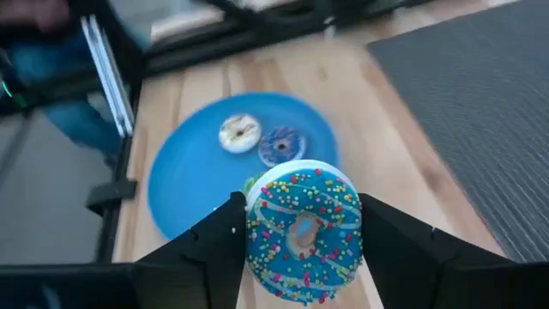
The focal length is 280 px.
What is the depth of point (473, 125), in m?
0.291
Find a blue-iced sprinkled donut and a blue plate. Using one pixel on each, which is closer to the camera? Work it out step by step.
Blue-iced sprinkled donut: pixel (305, 206), depth: about 9.7 cm
Blue plate: pixel (199, 172), depth: about 31.6 cm
Compare the depths: 9.7 < 31.6
Answer: blue-iced sprinkled donut
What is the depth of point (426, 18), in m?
0.415
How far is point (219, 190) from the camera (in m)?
0.299
